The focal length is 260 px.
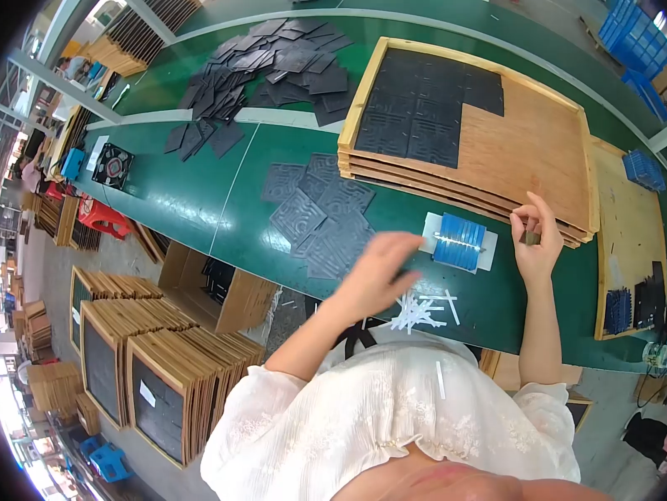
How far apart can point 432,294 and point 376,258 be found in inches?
5.79

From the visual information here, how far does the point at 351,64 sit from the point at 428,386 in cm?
61.2

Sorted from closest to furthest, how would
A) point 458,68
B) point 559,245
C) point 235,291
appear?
point 559,245 < point 458,68 < point 235,291

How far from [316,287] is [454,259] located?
0.770 feet

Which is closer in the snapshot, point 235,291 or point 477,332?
point 477,332

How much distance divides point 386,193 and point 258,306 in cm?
84.2

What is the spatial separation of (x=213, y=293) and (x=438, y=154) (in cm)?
121.0

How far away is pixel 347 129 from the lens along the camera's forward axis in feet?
1.185

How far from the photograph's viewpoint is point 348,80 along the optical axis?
0.454 m

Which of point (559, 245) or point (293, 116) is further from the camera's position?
point (293, 116)

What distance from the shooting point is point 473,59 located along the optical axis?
1.124 feet

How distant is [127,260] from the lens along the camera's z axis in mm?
1403

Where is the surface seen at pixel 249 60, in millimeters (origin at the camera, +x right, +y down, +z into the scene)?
(-234, -504, 517)

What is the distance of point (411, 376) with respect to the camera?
28.7 centimetres

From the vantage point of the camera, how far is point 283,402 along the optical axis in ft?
0.935

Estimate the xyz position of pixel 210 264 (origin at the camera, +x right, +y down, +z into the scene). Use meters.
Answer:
(-0.631, 0.069, 1.205)

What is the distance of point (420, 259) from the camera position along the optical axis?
40.2 cm

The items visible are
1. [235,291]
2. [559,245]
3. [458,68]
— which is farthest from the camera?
[235,291]

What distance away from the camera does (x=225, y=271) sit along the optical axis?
127.7 cm

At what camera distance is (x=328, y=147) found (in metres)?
0.449

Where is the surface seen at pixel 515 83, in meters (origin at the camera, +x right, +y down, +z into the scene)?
(0.358, -0.337, 0.331)

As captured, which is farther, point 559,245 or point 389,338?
point 389,338

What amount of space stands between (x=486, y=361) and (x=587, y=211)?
2.124 ft
